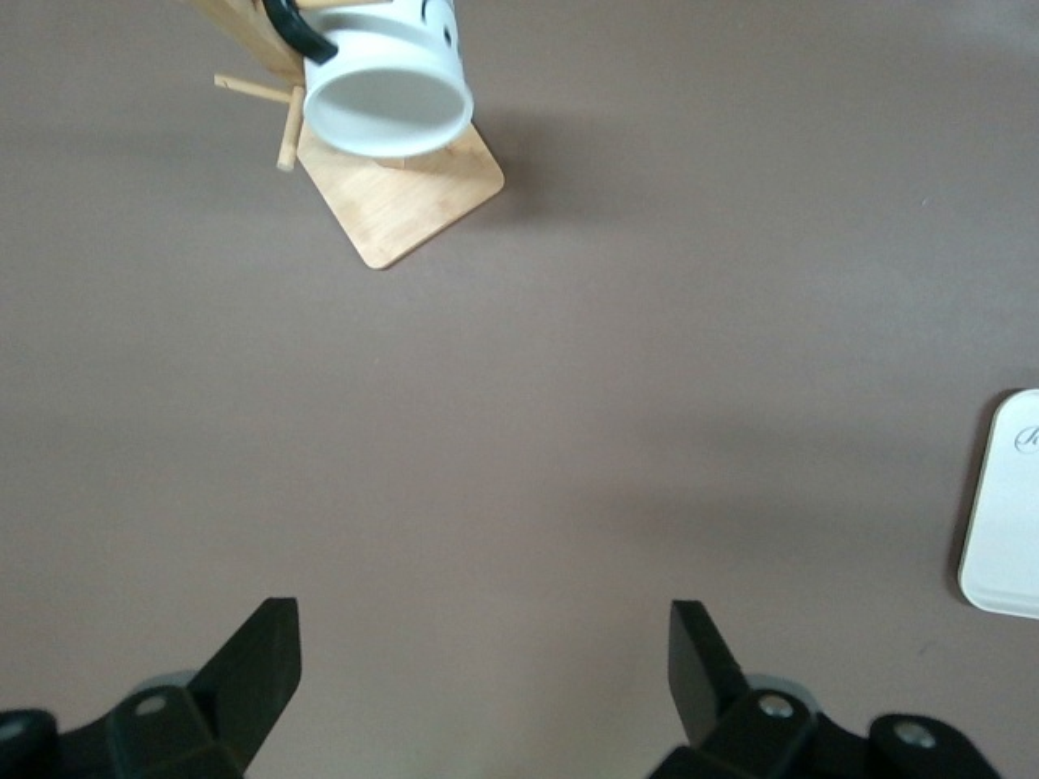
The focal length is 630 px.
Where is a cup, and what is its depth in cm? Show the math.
Location: (392, 96)
Edge pixels: (306, 78), (463, 78)
Span in pixels = 463 - 306 = 157 px
Actual span ~ 8.2 cm
Distance = focal length * actual span / span in pixels = 630 * 8.2 / 157 = 32.9 cm
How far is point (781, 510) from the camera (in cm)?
62.5
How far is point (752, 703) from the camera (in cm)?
10.8
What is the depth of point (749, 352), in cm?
61.1
